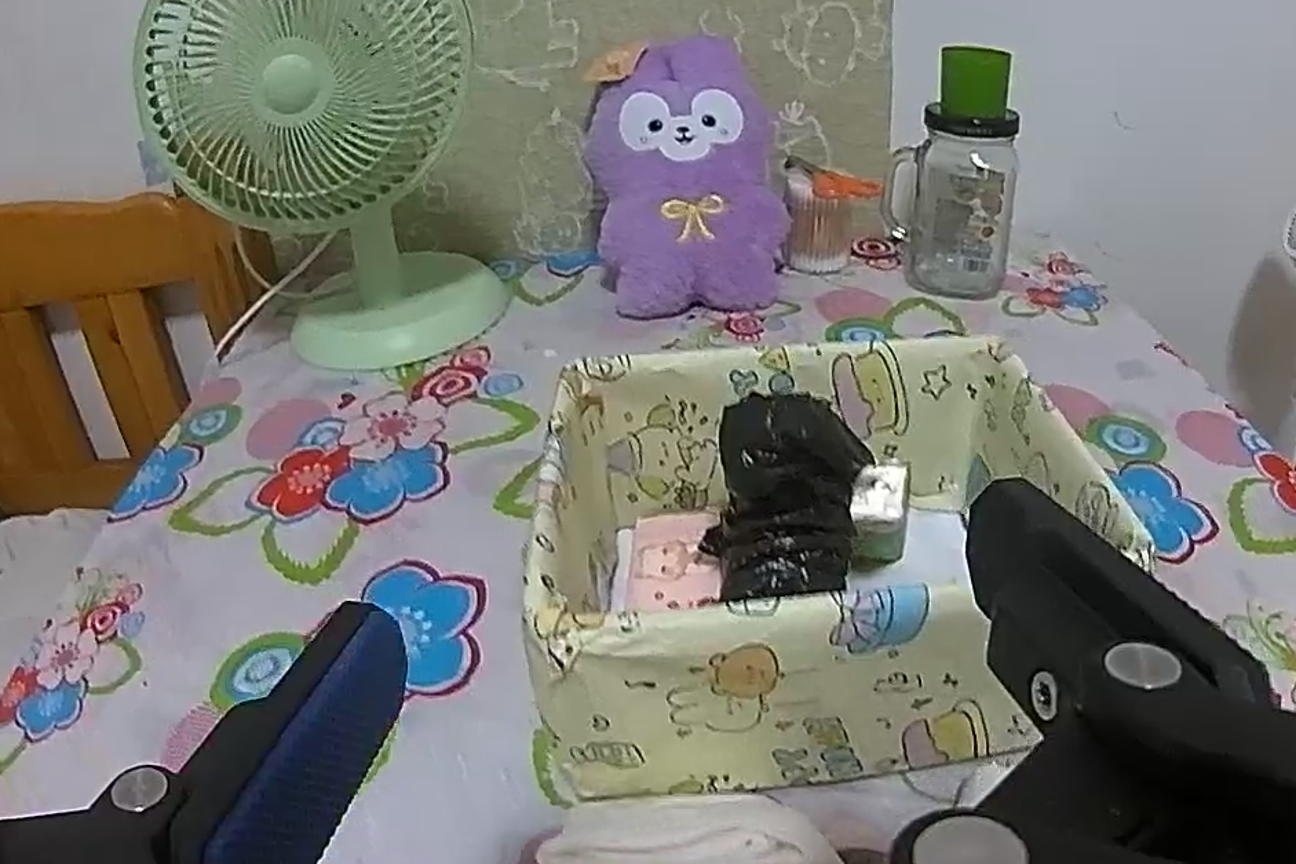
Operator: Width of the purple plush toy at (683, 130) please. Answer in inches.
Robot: 4.7 inches
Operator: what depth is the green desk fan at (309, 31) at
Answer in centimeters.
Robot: 40.0 centimeters
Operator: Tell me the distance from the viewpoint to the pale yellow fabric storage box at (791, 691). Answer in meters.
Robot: 0.238 meters
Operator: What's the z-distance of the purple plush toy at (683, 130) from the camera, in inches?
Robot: 23.4 inches
